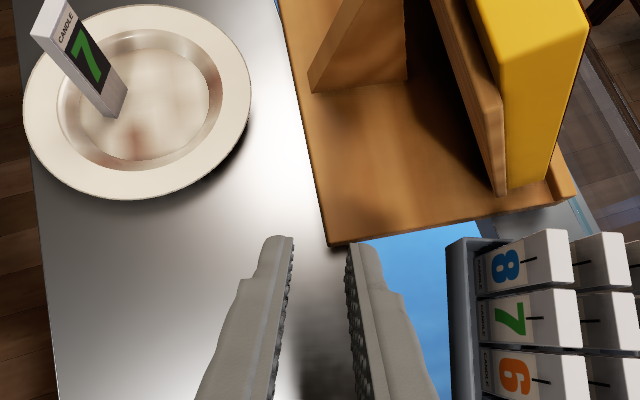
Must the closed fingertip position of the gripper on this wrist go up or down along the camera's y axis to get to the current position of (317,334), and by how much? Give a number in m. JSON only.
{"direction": "down", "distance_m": 0.070}

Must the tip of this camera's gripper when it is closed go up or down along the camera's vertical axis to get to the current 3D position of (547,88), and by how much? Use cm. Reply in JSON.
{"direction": "up", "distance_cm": 6.6}

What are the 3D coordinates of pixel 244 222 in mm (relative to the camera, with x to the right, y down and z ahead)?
(-56, 17, 309)

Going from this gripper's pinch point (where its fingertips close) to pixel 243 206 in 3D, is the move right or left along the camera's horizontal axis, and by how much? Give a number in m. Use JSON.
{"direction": "left", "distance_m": 0.058}

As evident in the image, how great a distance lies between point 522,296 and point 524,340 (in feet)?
0.078

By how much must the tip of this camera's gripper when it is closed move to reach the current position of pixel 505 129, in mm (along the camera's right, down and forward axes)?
(85, -56, 23)

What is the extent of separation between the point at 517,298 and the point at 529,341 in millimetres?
25

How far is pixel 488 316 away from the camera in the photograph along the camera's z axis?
0.275m

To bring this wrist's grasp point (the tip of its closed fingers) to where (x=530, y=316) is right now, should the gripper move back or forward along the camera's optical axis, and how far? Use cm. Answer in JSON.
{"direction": "forward", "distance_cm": 5.8}

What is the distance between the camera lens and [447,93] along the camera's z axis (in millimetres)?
334

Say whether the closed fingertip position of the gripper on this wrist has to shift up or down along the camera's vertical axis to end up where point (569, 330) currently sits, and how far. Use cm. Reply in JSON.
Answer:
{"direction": "down", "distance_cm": 4.0}

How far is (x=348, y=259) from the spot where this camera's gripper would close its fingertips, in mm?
15

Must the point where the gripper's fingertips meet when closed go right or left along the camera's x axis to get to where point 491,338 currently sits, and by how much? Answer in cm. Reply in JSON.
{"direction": "right", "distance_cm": 11.1}

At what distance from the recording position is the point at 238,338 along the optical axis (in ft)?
0.324

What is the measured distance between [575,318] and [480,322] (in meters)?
0.087

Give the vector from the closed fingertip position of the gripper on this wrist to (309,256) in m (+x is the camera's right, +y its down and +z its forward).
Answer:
(-0.007, 0.018, 0.138)

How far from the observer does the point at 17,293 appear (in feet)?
4.618

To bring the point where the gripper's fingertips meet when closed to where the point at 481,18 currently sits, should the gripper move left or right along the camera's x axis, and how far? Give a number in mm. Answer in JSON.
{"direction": "right", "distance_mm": 55}

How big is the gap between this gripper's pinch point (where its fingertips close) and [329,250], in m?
0.141

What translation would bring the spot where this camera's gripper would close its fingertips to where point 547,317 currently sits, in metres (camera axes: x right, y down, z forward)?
(0.115, 0.036, 0.043)
